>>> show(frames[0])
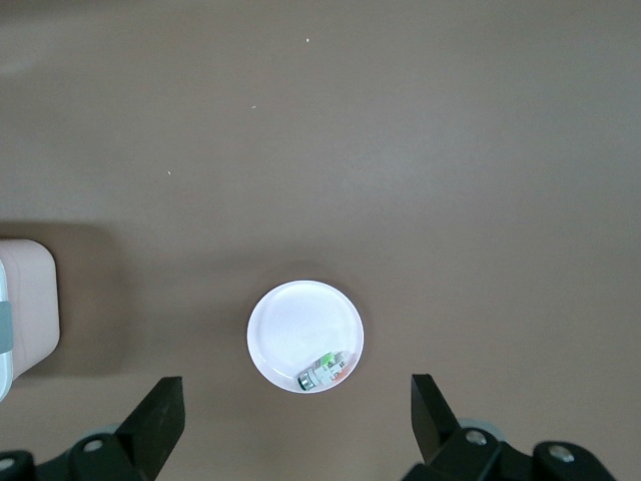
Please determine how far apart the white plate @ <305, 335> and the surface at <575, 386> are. About 451 millimeters.
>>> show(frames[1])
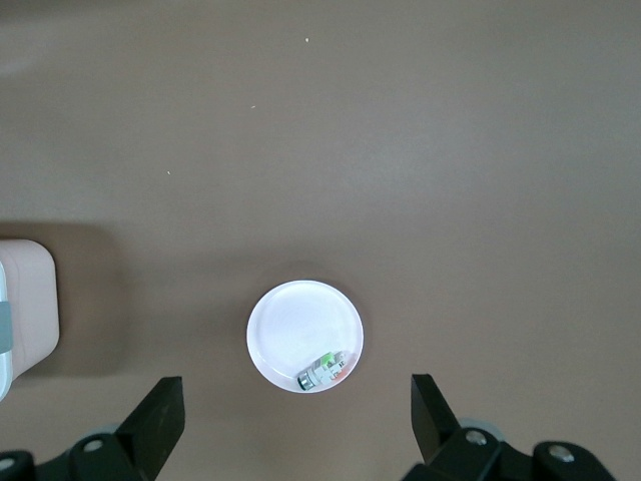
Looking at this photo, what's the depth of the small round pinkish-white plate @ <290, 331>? About 627 millimeters.
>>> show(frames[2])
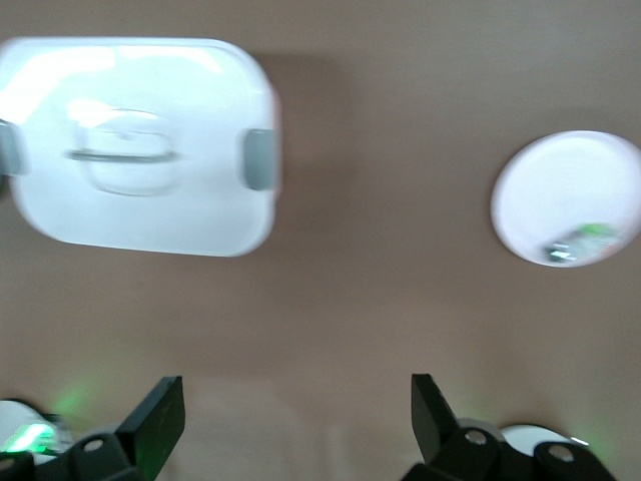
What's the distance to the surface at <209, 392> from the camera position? About 752 millimeters.
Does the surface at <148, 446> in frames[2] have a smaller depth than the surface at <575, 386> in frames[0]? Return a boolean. True
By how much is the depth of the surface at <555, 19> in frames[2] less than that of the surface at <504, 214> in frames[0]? 141 millimeters.
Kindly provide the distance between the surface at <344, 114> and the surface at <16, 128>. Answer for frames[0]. About 515 millimeters.
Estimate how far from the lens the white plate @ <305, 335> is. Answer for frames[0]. About 627 millimeters.
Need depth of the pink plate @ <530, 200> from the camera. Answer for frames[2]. About 535 millimeters.
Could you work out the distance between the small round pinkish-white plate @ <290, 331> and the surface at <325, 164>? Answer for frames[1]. About 271 millimeters.
